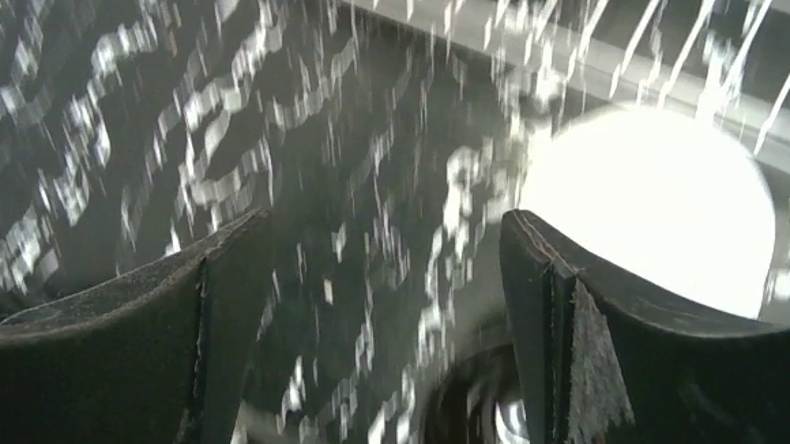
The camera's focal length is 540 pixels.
1. Advance the TCP 0.029 meters along its approach direction: would it remain short of the white bowl at x=649, y=202? Answer yes or no.
Yes
2. how far left-right is the black bowl at x=504, y=433 relative to the hand
Use meters.
Right: 0.061 meters
3. Side offset from my fingertips to the white bowl at x=649, y=202? Use meters.
Right: 0.126 meters
